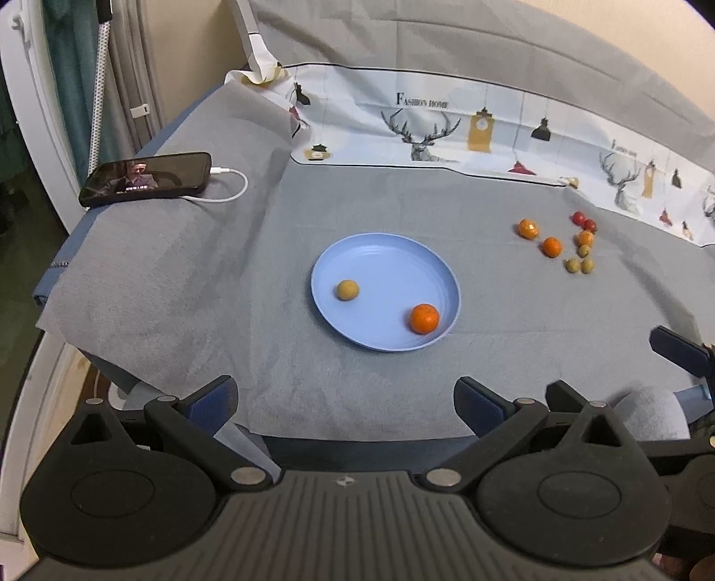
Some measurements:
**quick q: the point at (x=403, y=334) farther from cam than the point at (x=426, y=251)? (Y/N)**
N

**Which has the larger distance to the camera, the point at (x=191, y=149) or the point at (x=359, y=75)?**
the point at (x=359, y=75)

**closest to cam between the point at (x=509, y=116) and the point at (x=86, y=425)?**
the point at (x=86, y=425)

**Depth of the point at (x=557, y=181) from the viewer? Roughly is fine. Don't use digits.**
six hundred thirty-four millimetres

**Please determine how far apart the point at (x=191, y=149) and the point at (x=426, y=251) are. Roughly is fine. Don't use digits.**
three hundred fifty-seven millimetres

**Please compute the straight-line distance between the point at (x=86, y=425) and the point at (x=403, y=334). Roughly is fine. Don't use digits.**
three hundred sixty-seven millimetres

